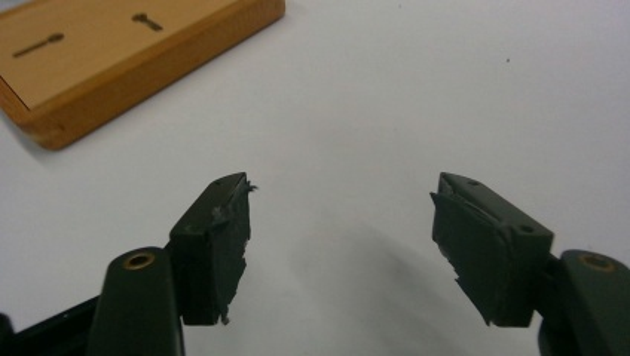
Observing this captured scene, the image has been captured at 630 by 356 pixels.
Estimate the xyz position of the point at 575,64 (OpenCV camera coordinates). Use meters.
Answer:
(0.152, -0.066, 0.186)

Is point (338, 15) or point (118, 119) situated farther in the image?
point (338, 15)

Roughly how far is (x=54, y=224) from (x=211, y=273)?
116 mm

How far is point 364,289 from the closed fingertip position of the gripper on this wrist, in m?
0.04

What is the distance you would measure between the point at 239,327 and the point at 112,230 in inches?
2.79

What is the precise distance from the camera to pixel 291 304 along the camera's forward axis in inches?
4.62

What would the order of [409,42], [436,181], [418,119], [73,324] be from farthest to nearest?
[409,42], [418,119], [436,181], [73,324]

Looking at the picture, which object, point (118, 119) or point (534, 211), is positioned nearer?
point (534, 211)

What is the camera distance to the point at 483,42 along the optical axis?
0.20m

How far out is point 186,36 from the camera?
0.594ft

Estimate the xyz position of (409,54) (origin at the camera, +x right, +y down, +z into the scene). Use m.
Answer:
(0.058, -0.076, 0.198)

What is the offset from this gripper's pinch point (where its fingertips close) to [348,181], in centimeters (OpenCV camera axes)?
(0.7, -0.5, 3.4)

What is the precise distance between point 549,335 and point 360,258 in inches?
2.73

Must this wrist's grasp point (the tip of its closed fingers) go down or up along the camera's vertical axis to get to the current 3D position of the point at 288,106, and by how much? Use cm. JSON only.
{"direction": "up", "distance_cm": 4.6}

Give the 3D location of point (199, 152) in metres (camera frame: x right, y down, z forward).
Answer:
(-0.057, -0.013, 0.160)

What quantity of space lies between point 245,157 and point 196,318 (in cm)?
9.6

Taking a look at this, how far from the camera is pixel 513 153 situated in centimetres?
15.2

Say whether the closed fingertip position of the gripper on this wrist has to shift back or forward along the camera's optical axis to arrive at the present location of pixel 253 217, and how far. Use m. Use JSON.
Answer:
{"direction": "forward", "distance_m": 0.026}

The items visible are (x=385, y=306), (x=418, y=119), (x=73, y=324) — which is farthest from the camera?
(x=418, y=119)

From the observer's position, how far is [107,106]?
167mm

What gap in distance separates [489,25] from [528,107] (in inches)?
3.06

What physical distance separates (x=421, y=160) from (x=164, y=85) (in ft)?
0.48

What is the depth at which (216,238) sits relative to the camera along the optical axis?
71 mm

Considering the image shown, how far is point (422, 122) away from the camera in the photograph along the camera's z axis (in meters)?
0.17

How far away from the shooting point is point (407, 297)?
11.7 cm

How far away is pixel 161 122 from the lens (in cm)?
17.3
